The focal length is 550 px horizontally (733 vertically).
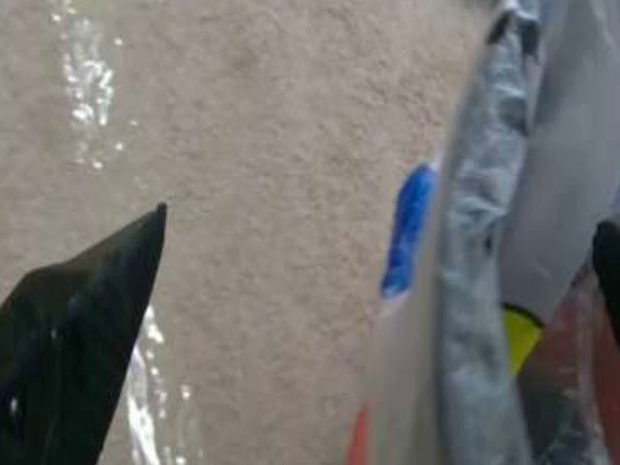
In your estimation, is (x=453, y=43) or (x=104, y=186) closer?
(x=104, y=186)

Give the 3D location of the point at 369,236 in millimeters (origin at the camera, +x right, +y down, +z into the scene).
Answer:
(42, 2, 379)

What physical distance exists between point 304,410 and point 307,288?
60 millimetres

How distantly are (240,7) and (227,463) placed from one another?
261 mm

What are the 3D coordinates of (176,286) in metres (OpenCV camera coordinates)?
(-0.084, 0.026, 0.356)

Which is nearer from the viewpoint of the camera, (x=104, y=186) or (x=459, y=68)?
(x=104, y=186)

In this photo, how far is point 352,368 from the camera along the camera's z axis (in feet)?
1.136

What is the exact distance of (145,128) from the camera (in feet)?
1.295

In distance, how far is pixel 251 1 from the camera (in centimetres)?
44.2

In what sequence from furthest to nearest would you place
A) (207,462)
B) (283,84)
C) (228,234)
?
(283,84), (228,234), (207,462)

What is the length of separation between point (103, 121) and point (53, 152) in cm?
3.6

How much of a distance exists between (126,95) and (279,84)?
109mm

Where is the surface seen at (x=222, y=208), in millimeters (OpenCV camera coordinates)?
(-58, -12, 377)

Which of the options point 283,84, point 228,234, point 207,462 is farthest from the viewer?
point 283,84

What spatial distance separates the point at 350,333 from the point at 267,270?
6.2cm

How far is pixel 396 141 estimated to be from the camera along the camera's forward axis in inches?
16.08

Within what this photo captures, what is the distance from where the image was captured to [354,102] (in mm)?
418

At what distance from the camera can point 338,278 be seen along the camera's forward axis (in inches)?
14.39

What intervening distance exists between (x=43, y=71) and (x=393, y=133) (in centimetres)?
25.6

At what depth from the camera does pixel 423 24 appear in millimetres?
453

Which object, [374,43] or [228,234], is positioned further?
[374,43]

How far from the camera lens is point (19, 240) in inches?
14.22

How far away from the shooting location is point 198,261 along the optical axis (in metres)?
0.363
